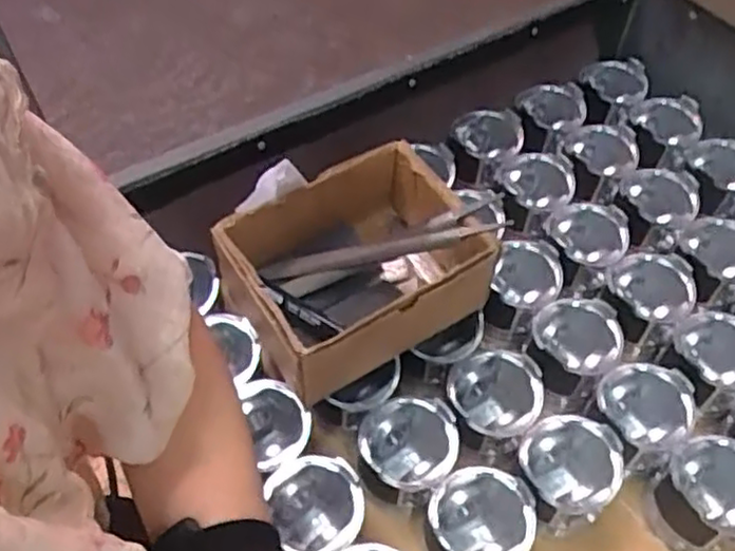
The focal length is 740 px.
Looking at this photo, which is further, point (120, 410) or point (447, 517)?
point (447, 517)

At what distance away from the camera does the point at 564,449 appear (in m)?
0.652

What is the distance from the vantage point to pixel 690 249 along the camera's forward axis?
0.764m

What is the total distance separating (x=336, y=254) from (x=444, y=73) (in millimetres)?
246

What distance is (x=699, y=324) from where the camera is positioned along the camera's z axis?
2.332 feet

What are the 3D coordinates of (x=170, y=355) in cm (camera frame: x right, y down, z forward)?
(-9.1, 3.7, 33.8)

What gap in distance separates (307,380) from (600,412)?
25.4 cm

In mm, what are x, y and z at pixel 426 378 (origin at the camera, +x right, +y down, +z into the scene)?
(55, 97, 696)

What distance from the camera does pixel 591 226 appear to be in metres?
0.784

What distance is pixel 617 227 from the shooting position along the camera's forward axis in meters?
0.760

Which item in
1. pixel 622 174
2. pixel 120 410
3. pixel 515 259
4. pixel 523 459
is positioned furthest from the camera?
pixel 622 174

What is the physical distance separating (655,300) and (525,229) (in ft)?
0.502

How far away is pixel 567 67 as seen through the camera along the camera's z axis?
2.981 ft

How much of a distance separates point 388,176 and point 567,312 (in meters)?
0.217

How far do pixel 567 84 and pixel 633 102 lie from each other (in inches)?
3.52

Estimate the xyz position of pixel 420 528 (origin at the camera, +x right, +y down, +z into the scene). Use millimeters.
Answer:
(46, 220, 645)

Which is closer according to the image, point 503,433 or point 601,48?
point 503,433

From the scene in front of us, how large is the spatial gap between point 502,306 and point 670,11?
0.432 m

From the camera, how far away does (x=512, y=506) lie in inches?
23.98

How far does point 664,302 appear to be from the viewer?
2.387ft

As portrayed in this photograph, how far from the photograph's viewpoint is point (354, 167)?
0.658m

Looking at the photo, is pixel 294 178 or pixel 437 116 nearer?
pixel 294 178

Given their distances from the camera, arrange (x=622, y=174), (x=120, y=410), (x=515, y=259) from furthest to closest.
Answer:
(x=622, y=174), (x=515, y=259), (x=120, y=410)
